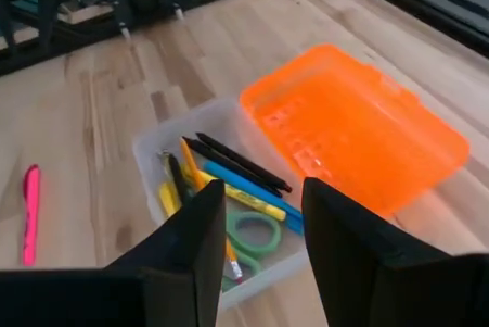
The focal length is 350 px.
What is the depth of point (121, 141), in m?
0.46
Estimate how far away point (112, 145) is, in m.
0.45
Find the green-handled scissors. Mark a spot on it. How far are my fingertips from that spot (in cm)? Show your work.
Where the fingertips would meet: pixel (264, 190), depth: about 10.9 cm
Green-handled scissors: pixel (252, 252), depth: about 30.1 cm
Ahead = object depth - fingertip depth = 30.1 - 10.9 = 19.2 cm
Right of the fingertips: about 0.8 cm
Down from the fingertips: about 8.6 cm
Straight-line distance = sqrt(ahead^2 + right^2 + down^2) = sqrt(19.2^2 + 0.8^2 + 8.6^2) = 21.1 cm
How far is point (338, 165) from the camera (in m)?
0.36
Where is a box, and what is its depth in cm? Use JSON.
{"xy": [218, 118], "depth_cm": 43.1}
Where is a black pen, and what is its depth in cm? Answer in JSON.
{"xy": [245, 163], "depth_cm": 37.1}
